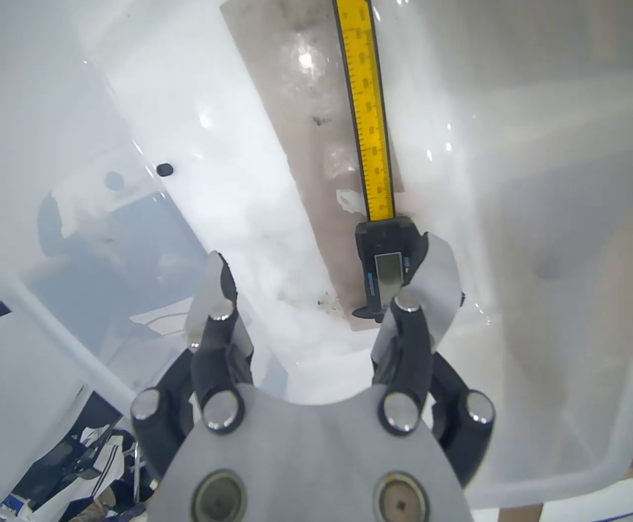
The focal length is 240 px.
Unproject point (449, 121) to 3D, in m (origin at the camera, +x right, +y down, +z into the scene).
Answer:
(0.066, -0.063, 0.113)

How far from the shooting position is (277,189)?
143 millimetres

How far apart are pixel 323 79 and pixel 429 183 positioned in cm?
7.7

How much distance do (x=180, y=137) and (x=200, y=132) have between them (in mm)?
14

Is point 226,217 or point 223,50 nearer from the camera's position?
point 223,50

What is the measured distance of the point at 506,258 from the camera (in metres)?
0.140

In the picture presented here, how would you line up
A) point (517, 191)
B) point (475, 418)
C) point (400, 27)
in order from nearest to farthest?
point (475, 418) → point (400, 27) → point (517, 191)

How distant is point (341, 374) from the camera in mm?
215

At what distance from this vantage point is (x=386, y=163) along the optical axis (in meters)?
0.113

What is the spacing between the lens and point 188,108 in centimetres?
12.9

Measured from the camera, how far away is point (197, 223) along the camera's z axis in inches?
6.41

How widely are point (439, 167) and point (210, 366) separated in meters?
0.136

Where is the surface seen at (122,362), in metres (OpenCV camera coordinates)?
(-0.092, 0.054, 0.108)

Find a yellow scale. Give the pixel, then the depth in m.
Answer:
(367, 108), 0.102 m

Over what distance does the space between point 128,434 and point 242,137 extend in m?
2.559

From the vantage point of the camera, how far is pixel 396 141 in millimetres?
121

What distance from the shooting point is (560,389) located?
10.9 centimetres

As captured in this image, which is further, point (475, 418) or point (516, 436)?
point (516, 436)
